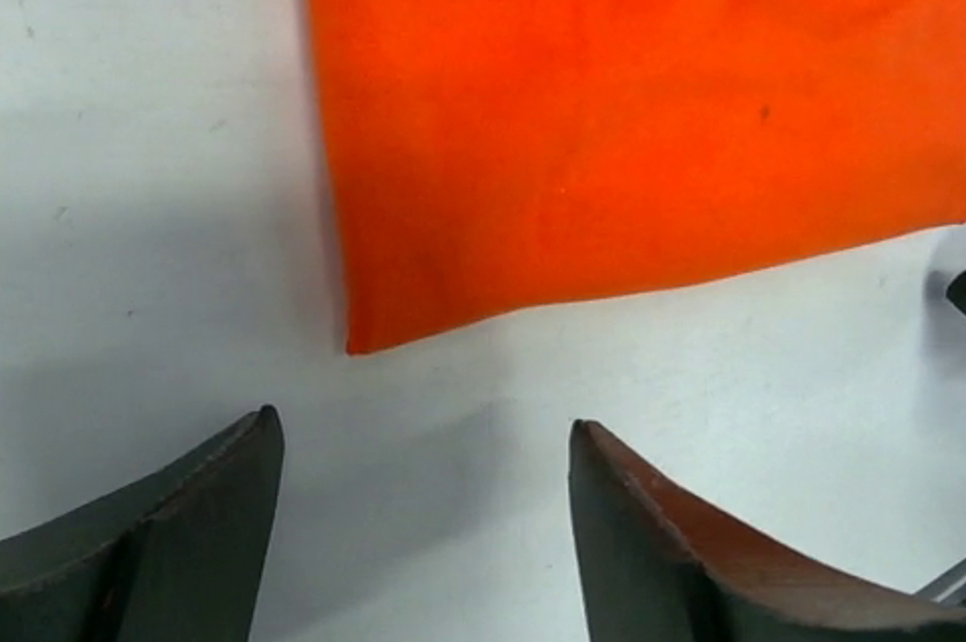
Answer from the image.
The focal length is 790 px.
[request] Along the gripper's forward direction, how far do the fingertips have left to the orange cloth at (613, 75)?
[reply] 3.3in
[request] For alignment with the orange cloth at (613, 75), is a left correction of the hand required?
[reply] no
